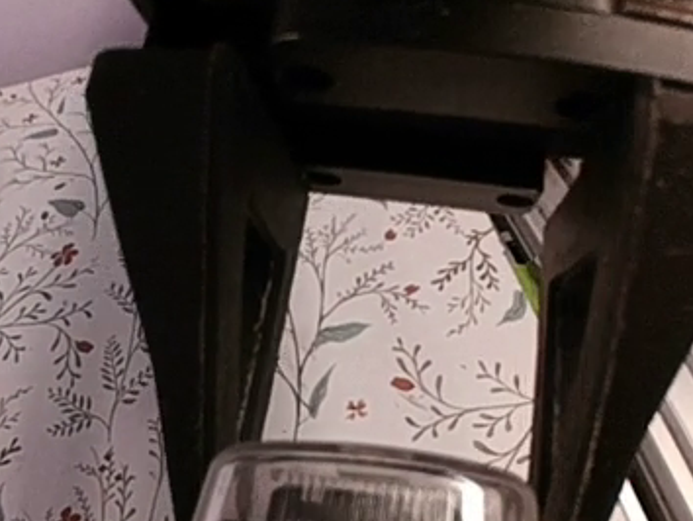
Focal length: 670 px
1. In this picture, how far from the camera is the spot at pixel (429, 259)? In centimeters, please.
roughly 36.9 cm
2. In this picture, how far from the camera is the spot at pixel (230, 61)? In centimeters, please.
roughly 8.9 cm
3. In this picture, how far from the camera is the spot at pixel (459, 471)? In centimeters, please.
roughly 6.7 cm
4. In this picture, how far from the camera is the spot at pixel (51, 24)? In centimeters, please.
roughly 58.2 cm
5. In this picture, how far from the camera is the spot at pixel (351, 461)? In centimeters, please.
roughly 6.8 cm
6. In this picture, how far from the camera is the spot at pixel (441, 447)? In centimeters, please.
roughly 28.5 cm
